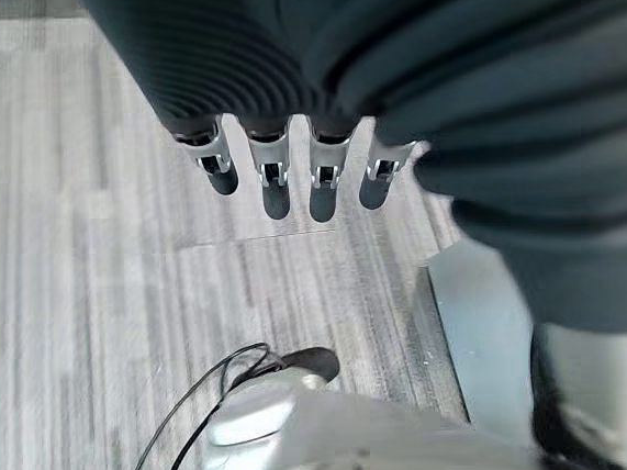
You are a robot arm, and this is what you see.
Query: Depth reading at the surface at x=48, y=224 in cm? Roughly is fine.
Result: 55 cm
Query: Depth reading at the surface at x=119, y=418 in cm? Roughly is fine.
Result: 49 cm
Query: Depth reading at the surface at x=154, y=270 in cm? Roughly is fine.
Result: 56 cm
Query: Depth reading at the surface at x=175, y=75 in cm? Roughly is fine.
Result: 8 cm
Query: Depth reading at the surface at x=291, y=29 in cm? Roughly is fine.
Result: 6 cm
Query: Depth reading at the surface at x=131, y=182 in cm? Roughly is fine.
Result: 60 cm
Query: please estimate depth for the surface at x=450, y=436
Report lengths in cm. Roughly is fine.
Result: 15 cm
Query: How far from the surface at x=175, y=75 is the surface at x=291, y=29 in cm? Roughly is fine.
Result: 3 cm
